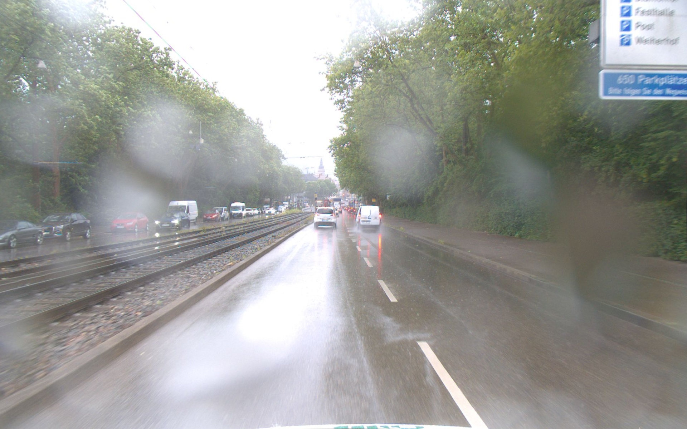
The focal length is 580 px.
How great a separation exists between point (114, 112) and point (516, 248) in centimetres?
2881

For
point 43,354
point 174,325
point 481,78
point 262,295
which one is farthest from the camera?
point 481,78

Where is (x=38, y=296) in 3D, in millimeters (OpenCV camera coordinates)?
(-5159, 1357, 9602)

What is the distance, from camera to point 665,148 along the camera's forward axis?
13882 millimetres

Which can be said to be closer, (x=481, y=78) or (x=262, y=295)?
(x=262, y=295)

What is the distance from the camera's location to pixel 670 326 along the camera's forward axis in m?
7.45

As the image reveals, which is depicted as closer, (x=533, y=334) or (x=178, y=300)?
(x=533, y=334)

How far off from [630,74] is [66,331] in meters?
10.1

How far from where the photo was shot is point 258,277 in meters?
12.6

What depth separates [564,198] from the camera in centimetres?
2279

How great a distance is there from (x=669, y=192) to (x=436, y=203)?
35089 mm

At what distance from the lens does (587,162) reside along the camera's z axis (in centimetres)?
1911

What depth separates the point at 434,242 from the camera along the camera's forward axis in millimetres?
25833

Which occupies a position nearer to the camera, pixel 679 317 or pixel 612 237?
pixel 679 317

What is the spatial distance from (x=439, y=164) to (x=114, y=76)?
26703 millimetres

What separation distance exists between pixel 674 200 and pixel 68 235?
28.8 meters

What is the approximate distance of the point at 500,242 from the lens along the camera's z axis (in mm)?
22196

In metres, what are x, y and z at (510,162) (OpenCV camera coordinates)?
(9.37, -2.70, 33.53)

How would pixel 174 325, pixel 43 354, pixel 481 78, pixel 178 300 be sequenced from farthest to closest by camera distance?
1. pixel 481 78
2. pixel 178 300
3. pixel 174 325
4. pixel 43 354

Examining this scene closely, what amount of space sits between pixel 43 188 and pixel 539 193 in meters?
35.8

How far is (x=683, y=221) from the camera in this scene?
1413 cm

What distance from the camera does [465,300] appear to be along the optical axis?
384 inches

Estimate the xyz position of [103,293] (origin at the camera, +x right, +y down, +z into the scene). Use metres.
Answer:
(-3.94, 1.26, 9.29)
